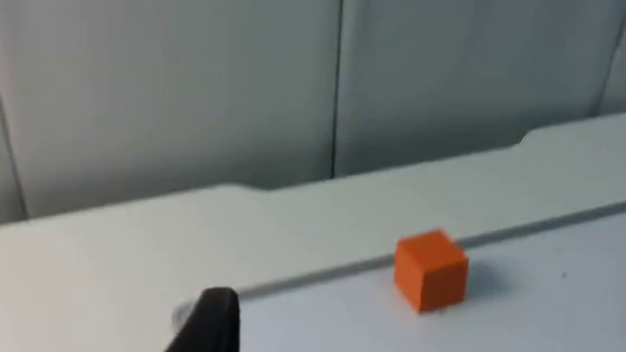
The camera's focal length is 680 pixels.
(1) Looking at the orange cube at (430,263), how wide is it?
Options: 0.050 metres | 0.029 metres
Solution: 0.050 metres
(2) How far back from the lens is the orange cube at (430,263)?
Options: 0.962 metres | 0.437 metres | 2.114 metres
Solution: 0.437 metres
